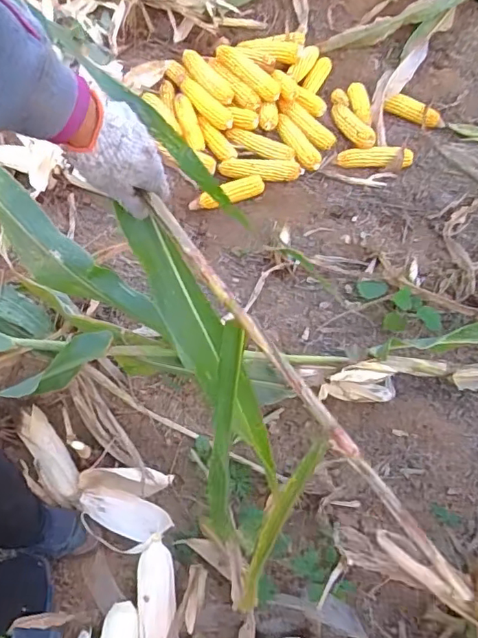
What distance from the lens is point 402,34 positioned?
5.534ft

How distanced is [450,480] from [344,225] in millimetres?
686

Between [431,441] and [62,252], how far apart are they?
85.1 cm

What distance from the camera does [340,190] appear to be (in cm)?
151.6

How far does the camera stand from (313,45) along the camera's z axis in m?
1.740

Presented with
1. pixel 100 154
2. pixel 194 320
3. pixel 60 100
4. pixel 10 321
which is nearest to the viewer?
pixel 60 100

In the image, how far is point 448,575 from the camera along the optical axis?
55.8 centimetres

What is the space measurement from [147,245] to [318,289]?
34.54 inches

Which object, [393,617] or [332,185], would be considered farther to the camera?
[332,185]

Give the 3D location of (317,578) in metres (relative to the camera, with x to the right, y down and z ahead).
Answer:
(0.156, 0.520, 1.091)

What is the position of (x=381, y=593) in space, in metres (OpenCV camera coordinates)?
(0.280, 0.543, 1.085)

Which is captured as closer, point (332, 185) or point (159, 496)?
point (159, 496)

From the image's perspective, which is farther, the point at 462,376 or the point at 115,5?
the point at 115,5

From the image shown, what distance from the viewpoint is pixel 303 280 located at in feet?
4.567

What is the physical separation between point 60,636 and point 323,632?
491 millimetres

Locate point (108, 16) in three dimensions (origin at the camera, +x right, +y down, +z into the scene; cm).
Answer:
(-43.1, -99.5, 174.0)

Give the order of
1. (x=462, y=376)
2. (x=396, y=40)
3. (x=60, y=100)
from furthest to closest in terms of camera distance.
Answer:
(x=396, y=40) → (x=462, y=376) → (x=60, y=100)

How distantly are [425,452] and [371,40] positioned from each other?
126.2cm

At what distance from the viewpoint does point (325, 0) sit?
1824 mm

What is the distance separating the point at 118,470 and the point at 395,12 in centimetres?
155.6

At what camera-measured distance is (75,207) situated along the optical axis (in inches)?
56.92

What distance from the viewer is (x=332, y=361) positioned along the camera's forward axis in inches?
43.08

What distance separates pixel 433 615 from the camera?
106.5 centimetres
